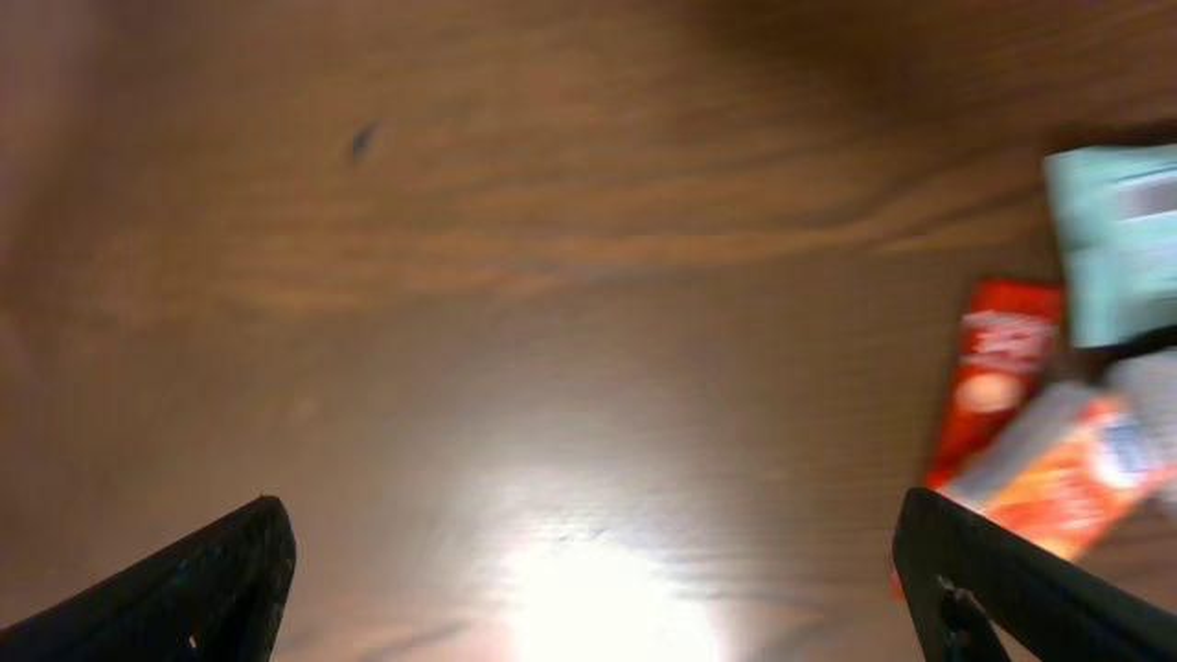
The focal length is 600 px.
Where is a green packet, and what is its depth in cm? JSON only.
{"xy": [1113, 182], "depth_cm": 24.6}
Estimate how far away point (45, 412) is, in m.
0.348
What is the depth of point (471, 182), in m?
0.306
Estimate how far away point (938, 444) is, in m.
0.281
